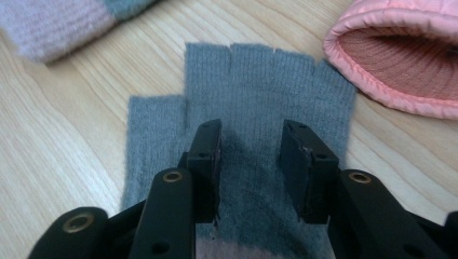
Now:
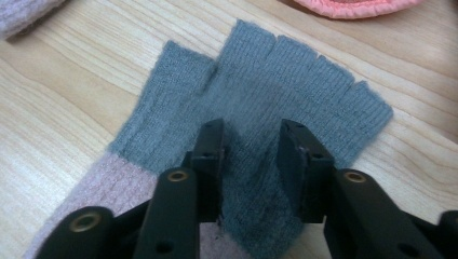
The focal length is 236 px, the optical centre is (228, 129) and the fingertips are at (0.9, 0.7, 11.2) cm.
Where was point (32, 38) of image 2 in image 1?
[68, 64]
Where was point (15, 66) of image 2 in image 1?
[45, 91]
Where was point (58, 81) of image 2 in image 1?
[81, 116]
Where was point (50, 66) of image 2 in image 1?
[77, 98]
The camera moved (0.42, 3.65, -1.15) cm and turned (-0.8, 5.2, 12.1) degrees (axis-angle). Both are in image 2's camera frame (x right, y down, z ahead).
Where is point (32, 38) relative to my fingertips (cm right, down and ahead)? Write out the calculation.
Match in image 1: (68, 64)
Lens distortion: small
Corrected for the turn = (68, 64) rotated by (0.8, -5.2, -12.1) degrees = (23, 96)
Shift in y = 96 - 38 = 58 px
Pixels from centre = 96 - 129 = -33 px
Depth = (focal length · move down - pixels from centre · move ahead) / shift = (236 · 3.65 - (-33) · (-1.15)) / 58 = (861.4 - 37.95) / 58 = 823.45 / 58 = 14.2 cm
Right of the camera = (x - centre x) · depth / focal length = (32 - 228) · 14.2 / 236 = -11.8 cm
Down from the camera = (y - centre y) · depth / focal length = (38 - 129) · 14.2 / 236 = -5.5 cm
From the fingertips = (right, down, depth) - fingertips = (-11.8, -5.5, 14.2) - (0.9, 0.7, 11.2) = (-12.7, -6.2, 3.0) cm
Is that point where the fingertips would close? no
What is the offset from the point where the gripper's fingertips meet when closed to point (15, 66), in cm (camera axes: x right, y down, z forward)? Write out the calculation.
Match in image 1: (45, 91)
Lens distortion: small
Corrected for the turn = (45, 91) rotated by (0.8, -5.2, -12.1) degrees = (3, 129)
Shift in y = 129 - 66 = 63 px
Pixels from centre = 129 - 129 = 0 px
Depth = (focal length · move down - pixels from centre · move ahead) / shift = (236 · 3.65 - 0 · (-1.15)) / 63 = (861.4 - 0) / 63 = 861.4 / 63 = 13.7 cm
Right of the camera = (x - centre x) · depth / focal length = (15 - 228) · 13.7 / 236 = -12.4 cm
Down from the camera = (y - centre y) · depth / focal length = (66 - 129) · 13.7 / 236 = -3.7 cm
From the fingertips = (right, down, depth) - fingertips = (-12.4, -3.7, 13.7) - (0.9, 0.7, 11.2) = (-13.3, -4.4, 2.5) cm
Is that point where the fingertips would close? no
